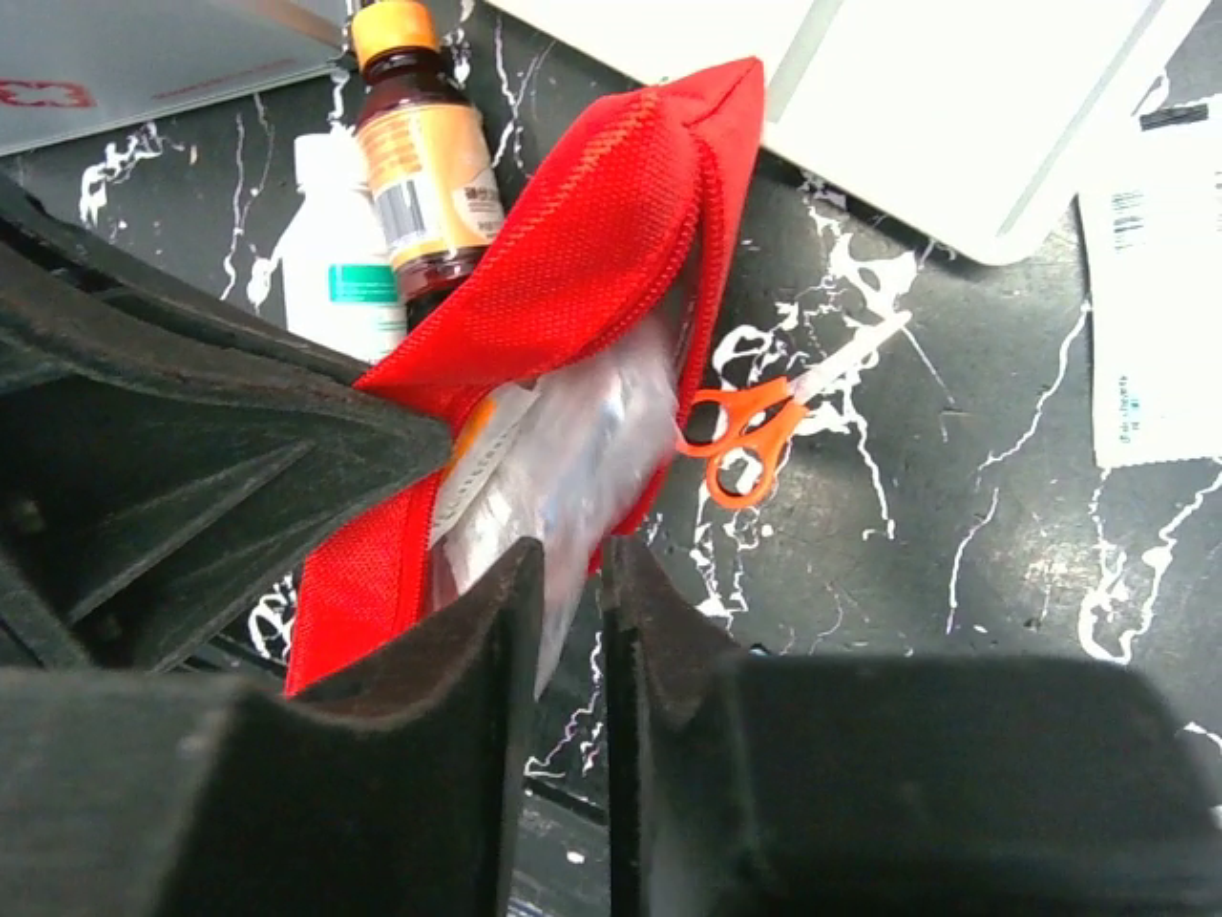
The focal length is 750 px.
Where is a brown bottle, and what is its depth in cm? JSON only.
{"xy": [417, 125], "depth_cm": 24.7}
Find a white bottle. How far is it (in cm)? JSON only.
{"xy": [340, 297], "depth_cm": 27.0}
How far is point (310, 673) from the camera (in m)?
0.183
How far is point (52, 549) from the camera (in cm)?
11.6
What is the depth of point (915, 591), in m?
0.263
